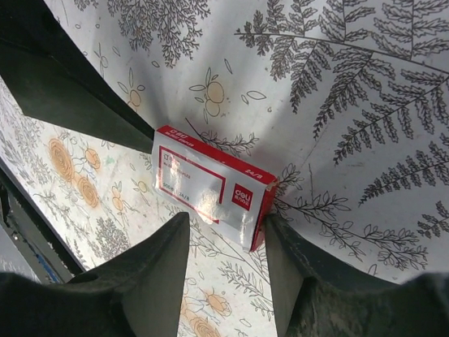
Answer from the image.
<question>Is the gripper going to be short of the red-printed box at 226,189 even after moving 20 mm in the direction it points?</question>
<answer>No.</answer>
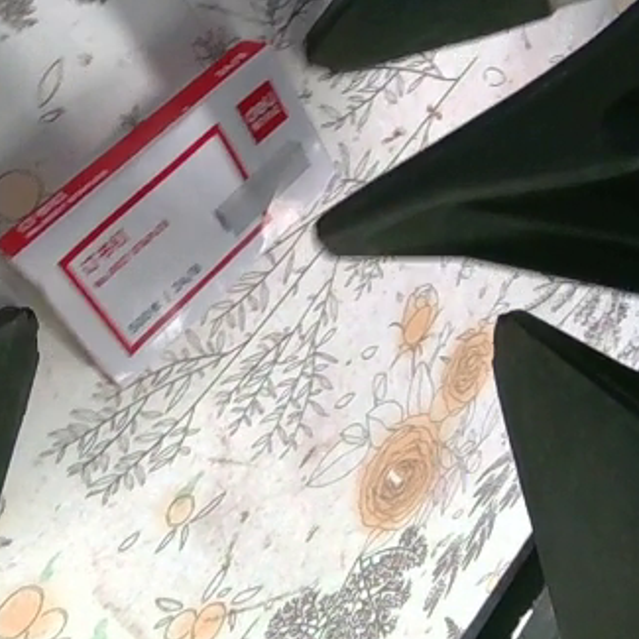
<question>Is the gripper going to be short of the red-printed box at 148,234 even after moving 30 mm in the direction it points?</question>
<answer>No.</answer>
